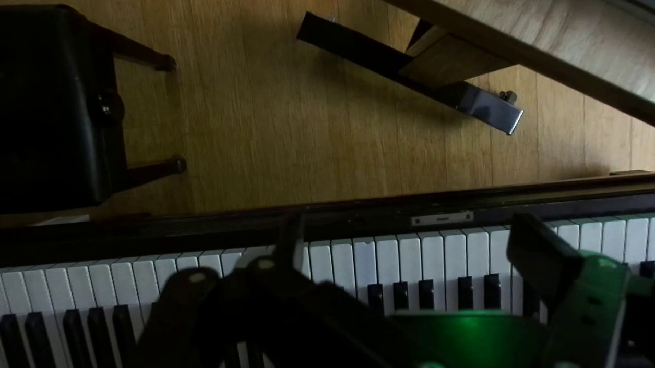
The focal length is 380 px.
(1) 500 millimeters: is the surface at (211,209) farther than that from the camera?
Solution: Yep
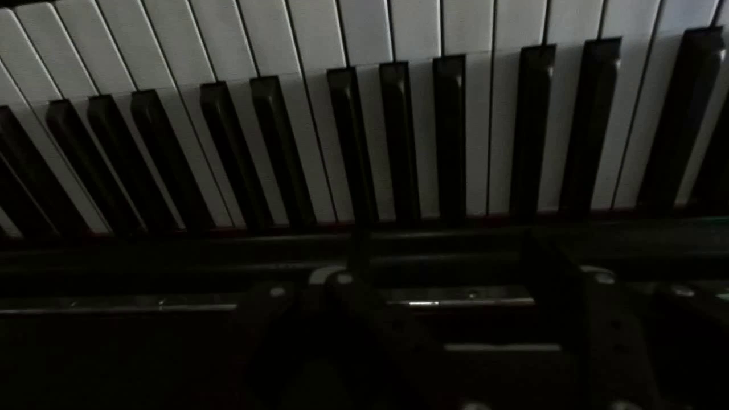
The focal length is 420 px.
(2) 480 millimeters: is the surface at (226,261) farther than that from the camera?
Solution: Nope
